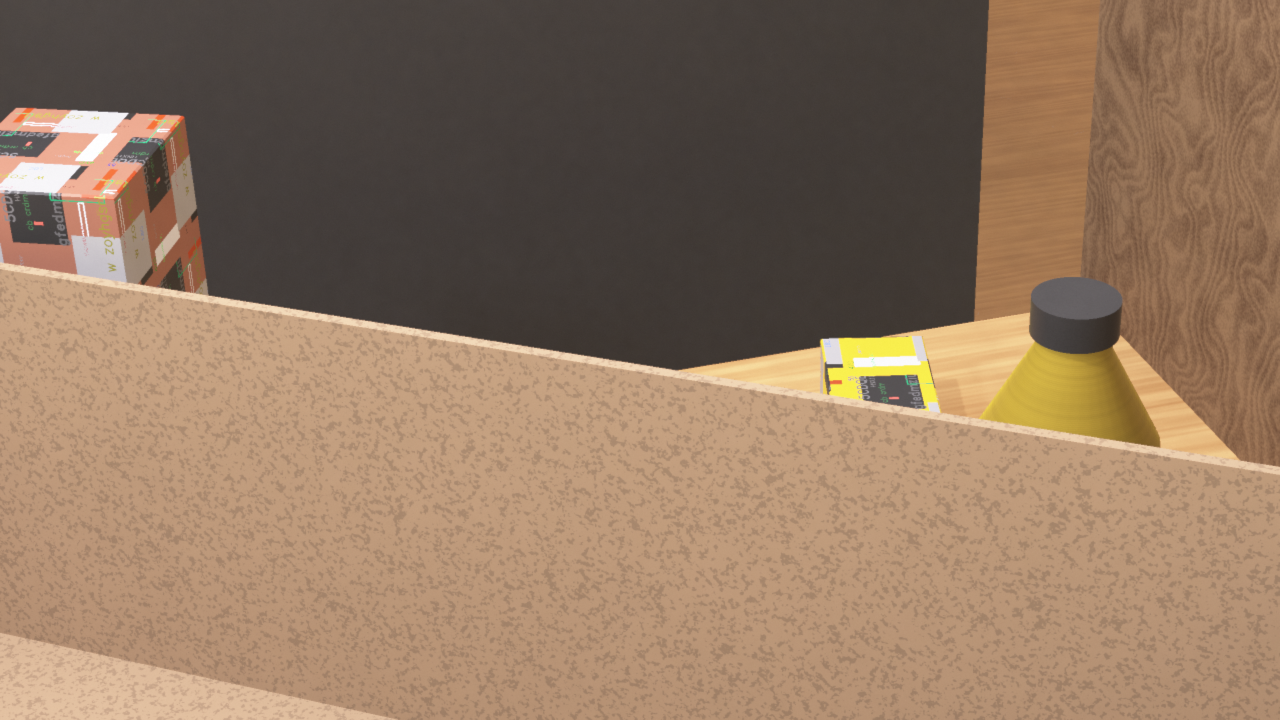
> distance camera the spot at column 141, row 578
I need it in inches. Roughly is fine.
35 inches
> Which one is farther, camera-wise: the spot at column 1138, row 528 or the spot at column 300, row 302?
the spot at column 300, row 302
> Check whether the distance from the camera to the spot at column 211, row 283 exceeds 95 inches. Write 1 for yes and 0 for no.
0
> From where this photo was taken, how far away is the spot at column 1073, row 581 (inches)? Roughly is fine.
29 inches
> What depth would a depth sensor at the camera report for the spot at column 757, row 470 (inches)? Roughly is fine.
30 inches
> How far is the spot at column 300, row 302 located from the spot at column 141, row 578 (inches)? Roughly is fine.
14 inches
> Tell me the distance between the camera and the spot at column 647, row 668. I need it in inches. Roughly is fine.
32 inches
